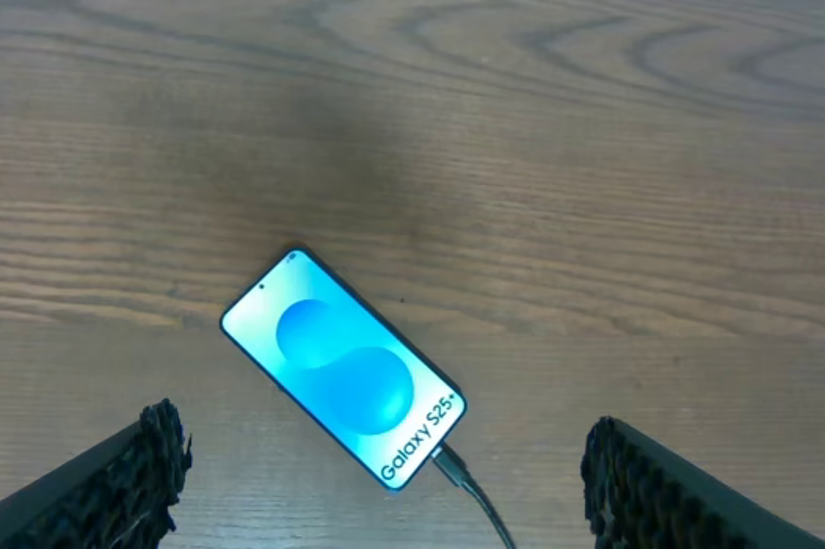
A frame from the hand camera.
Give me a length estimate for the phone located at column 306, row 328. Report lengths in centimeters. About 15.5 cm.
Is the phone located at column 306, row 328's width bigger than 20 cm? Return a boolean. False
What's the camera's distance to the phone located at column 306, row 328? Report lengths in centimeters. About 33.0 cm.
